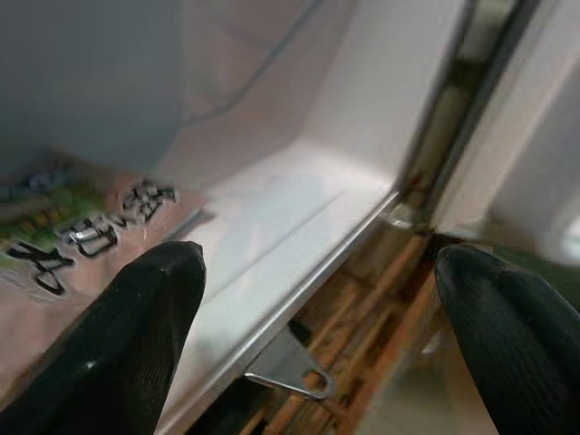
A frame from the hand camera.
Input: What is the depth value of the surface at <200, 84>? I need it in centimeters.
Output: 35.3
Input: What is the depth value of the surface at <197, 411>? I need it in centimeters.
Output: 16.7
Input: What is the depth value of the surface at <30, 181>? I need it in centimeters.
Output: 22.5
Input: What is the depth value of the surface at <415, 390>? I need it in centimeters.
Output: 88.6
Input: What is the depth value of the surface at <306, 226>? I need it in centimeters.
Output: 26.9
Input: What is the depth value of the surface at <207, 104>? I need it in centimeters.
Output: 36.6
